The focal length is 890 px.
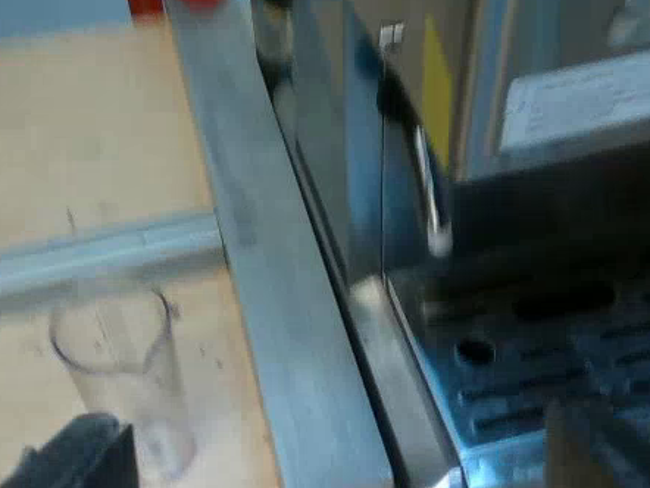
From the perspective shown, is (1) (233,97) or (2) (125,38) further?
(2) (125,38)

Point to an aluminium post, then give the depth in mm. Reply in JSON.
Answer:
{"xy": [277, 313], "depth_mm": 465}

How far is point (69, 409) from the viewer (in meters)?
0.490

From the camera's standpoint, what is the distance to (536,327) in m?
0.449

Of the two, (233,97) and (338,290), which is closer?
(338,290)

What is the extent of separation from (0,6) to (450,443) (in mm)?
658

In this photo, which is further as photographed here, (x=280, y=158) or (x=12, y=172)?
(x=12, y=172)

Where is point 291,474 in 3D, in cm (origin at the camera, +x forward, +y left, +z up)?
(40.3, 1.5, -10.5)

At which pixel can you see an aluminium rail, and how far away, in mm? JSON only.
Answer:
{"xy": [13, 275], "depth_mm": 524}

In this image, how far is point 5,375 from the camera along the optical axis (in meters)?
0.506

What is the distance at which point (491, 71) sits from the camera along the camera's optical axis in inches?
9.86

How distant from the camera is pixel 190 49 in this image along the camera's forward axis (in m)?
0.624

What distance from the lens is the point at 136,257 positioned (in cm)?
53.0

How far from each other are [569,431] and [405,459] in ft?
1.015

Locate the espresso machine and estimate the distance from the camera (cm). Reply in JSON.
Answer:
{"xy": [544, 78], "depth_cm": 25.7}

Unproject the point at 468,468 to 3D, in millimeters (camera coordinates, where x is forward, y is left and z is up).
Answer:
(399, -64, -101)

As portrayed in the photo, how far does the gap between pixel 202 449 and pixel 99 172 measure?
23.3 cm

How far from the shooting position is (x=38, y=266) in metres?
0.527

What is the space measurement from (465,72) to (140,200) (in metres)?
0.381

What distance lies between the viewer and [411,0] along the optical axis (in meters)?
0.285
